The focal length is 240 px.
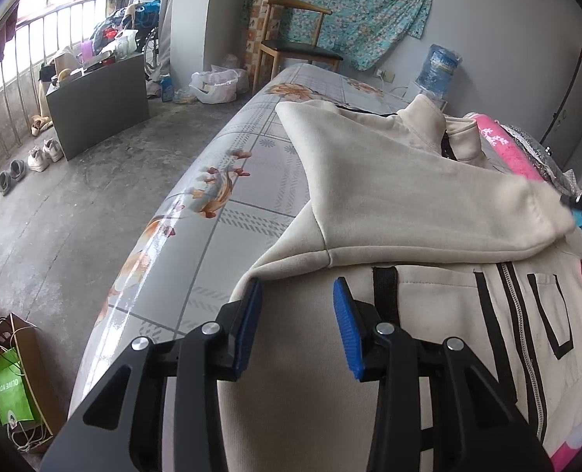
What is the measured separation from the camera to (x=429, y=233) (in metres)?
0.167

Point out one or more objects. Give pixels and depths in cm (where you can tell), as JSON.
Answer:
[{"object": "grey flowered mat", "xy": [237, 196], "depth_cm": 17.0}, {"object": "green bag", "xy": [11, 390]}, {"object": "beige zip jacket", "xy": [432, 309], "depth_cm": 13.6}, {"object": "dark cabinet", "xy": [101, 95]}, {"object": "water bottle", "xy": [440, 72]}, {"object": "pink blanket", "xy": [506, 153]}]

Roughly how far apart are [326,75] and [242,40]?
1.395 metres

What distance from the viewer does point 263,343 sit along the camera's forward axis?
0.360ft

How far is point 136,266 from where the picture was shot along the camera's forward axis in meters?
0.128

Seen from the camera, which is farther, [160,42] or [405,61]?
[405,61]

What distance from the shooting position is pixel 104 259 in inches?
22.84

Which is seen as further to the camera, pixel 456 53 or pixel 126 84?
pixel 456 53

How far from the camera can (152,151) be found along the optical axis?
2.967 ft

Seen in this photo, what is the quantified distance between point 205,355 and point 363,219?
132 mm

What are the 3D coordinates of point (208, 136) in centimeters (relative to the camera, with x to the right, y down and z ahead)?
(-39.4, -47.1, 102.5)

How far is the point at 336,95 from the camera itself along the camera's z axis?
0.366 meters

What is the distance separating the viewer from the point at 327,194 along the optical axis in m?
0.164

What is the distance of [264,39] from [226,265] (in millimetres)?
1703

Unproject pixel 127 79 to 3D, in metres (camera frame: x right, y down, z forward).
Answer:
(-0.816, -0.760, 0.782)

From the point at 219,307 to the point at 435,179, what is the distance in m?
0.249

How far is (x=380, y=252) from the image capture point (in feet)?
0.485

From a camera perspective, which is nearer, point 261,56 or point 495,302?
point 495,302
